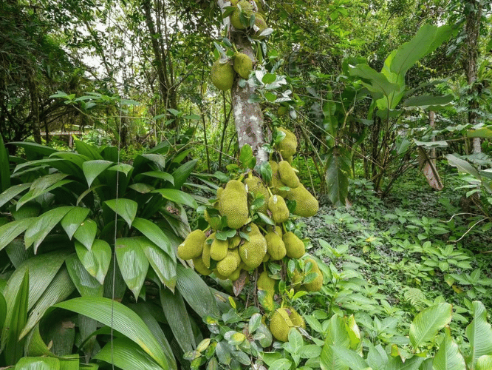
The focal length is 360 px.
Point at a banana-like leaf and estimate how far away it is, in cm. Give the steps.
Pixel: (49, 299)
Opposite edges: (18, 337), (69, 275)
Span in the image = sqrt((69 - 18)^2 + (337 - 275)^2) = 80 px
Actual span: about 46.4 cm
Distance = focal length * actual span / span in the image = 360 * 46.4 / 80 = 208.8 cm
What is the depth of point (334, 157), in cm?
311.2
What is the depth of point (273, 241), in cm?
182.4
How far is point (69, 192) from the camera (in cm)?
285.9
